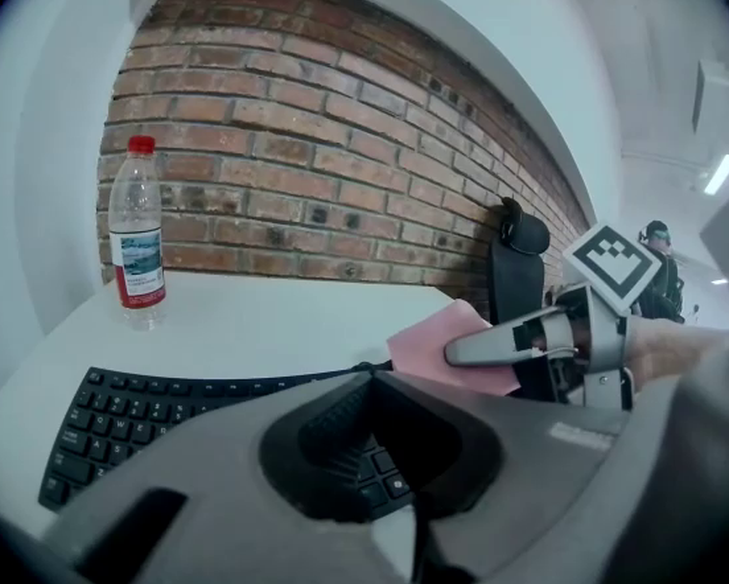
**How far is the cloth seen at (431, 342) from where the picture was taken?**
19.1 cm.

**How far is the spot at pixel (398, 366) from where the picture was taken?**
19.7 cm.

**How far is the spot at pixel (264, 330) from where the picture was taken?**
26.2 cm.

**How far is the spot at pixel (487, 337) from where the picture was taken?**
14.4 cm.

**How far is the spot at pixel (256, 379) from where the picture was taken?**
15.6 cm.

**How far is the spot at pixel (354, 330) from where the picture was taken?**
31.5 cm.

